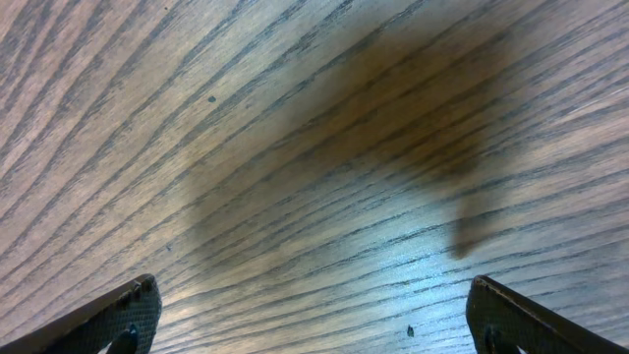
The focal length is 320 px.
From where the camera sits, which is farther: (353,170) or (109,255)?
(109,255)

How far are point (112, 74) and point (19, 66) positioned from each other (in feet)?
0.12

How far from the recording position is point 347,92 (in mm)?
94

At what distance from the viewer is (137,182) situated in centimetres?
12.1

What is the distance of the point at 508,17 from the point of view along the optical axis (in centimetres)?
8.0

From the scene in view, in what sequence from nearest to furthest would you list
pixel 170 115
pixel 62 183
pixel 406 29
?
1. pixel 406 29
2. pixel 170 115
3. pixel 62 183

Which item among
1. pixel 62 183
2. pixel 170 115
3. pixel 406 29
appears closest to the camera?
pixel 406 29

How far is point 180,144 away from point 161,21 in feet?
0.13

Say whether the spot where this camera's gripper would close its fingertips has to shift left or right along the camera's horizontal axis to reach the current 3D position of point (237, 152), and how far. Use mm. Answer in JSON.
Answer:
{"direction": "left", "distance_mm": 25}

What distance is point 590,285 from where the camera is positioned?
0.10 metres

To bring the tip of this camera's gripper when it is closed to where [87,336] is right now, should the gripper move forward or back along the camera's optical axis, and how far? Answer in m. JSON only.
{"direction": "back", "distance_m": 0.029}

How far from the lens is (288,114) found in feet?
0.33

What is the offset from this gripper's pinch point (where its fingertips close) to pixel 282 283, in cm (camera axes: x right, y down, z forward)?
(-1.1, 0.8, 3.1)

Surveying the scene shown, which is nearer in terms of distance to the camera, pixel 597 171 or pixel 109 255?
pixel 597 171

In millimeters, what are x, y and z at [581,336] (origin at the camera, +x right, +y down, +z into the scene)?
(51, 30, 60)

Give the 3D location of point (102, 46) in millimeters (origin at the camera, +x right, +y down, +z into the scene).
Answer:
(-68, -42, 103)

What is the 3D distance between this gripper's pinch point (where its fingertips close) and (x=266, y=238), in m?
0.03

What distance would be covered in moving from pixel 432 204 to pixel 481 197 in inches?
0.57

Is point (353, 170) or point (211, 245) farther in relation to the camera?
point (211, 245)

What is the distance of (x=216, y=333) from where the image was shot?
144 millimetres

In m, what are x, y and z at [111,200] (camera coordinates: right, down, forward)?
(-0.080, 0.010, 0.126)

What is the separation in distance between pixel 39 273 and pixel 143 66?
0.12 m

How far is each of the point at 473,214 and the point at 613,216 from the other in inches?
1.52

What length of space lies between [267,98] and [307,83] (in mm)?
13

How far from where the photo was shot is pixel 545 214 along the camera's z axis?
0.10m

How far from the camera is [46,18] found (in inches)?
4.04

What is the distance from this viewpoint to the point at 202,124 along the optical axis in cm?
10.7
